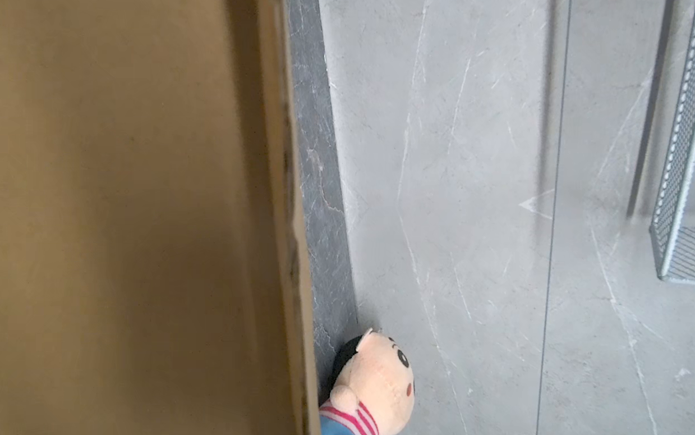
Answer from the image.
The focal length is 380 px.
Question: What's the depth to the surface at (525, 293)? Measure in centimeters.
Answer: 45.0 cm

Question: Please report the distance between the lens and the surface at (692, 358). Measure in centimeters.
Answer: 40.7 cm

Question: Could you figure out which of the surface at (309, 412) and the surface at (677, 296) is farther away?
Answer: the surface at (677, 296)

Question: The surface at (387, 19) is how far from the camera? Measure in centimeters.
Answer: 42.1 cm

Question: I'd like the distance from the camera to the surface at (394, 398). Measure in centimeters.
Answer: 39.3 cm

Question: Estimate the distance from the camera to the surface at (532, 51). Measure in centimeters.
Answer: 38.2 cm

